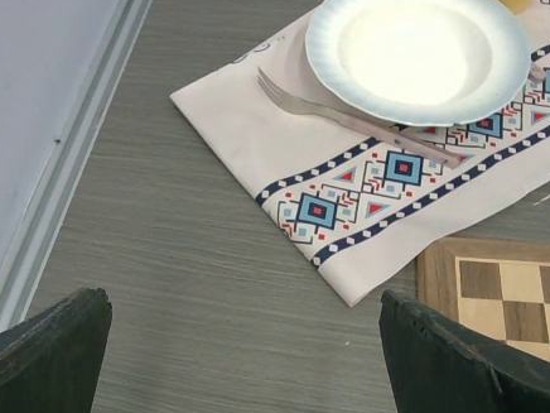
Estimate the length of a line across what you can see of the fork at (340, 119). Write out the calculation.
Actual span ~ 20.1 cm
Opposite edges: (259, 84), (451, 167)
Span in the image = sqrt((451 - 259)**2 + (167 - 84)**2) = 209 px
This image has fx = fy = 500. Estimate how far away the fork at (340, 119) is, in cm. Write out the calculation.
Depth = focal length * actual span / span in the image = 500 * 20.1 / 209 = 48.1 cm
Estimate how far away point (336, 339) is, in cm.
38.8
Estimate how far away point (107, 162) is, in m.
0.48
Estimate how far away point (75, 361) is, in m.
0.12
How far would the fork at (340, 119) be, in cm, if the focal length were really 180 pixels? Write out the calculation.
Depth = focal length * actual span / span in the image = 180 * 20.1 / 209 = 17.3 cm
